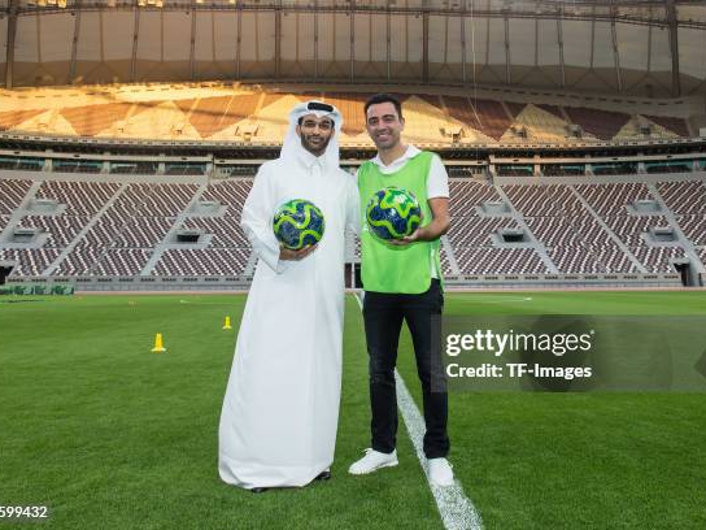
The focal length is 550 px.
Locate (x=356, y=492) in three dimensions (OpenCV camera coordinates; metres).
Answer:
(0.02, 1.24, 3.02)

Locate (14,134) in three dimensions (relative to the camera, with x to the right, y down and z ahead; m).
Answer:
(-29.86, -11.52, 49.36)

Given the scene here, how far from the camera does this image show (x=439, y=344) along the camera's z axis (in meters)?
3.50

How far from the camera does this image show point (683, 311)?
56.8ft

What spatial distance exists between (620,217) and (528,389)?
159 ft

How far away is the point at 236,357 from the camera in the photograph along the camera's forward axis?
3407 millimetres

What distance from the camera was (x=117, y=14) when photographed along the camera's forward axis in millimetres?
54808

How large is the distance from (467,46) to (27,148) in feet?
142

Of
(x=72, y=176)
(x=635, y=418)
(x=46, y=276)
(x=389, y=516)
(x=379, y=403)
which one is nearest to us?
(x=389, y=516)

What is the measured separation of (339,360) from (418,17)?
2251 inches

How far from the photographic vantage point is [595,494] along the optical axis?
293cm

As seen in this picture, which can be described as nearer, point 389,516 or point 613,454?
point 389,516

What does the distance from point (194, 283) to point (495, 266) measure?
73.9 feet

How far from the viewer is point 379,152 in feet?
11.7

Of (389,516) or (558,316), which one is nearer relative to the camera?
(389,516)

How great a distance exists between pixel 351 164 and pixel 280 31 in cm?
1550

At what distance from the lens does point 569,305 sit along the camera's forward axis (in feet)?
65.3

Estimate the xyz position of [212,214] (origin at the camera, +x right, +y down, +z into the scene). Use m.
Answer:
(-12.22, -4.34, 48.30)

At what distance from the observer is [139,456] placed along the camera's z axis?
3.66 m

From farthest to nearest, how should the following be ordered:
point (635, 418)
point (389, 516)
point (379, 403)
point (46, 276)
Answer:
1. point (46, 276)
2. point (635, 418)
3. point (379, 403)
4. point (389, 516)

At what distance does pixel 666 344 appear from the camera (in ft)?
16.5

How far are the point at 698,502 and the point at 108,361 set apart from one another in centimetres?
728

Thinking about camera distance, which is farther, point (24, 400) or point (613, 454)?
point (24, 400)
